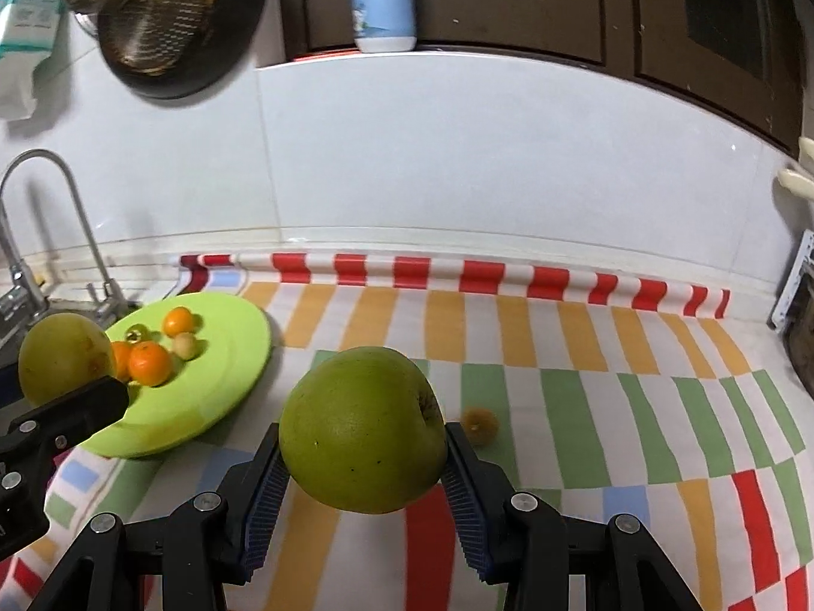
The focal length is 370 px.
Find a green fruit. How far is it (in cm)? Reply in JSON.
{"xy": [360, 423], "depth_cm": 8.8}
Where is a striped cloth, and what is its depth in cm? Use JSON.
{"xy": [621, 404], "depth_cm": 24.9}
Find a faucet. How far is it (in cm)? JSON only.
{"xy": [114, 307], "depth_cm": 39.8}
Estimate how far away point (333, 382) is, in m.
0.095
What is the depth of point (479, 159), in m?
0.318
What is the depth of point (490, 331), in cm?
33.3
